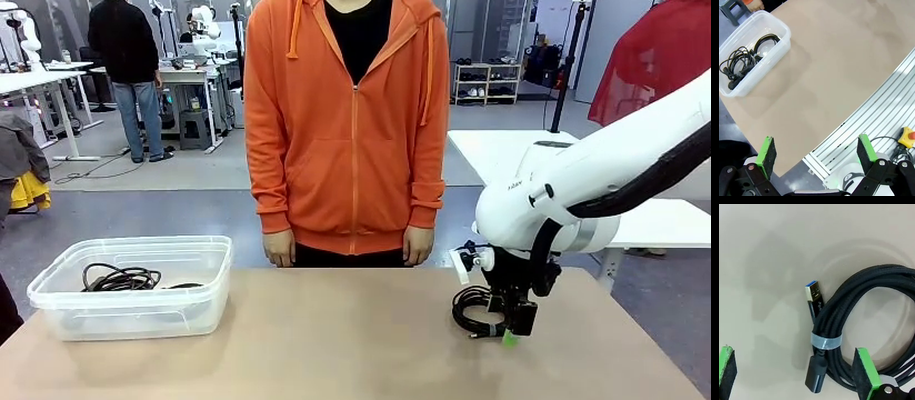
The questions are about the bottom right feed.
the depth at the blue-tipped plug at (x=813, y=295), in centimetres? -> 15.9 cm
